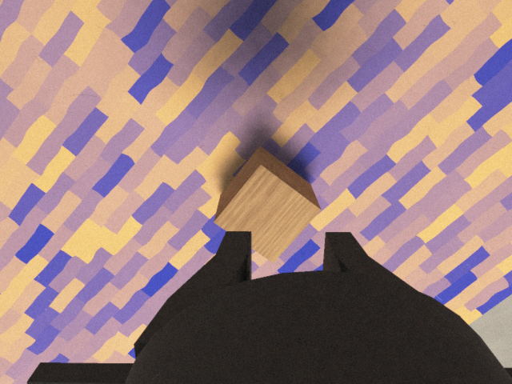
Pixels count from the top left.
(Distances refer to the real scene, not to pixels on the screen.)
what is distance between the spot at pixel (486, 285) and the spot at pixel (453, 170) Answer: ~9.4 centimeters
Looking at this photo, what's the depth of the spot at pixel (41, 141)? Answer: ~23.5 centimeters
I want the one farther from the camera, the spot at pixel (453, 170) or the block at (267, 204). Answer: The spot at pixel (453, 170)
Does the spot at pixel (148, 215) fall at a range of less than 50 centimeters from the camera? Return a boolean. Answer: True
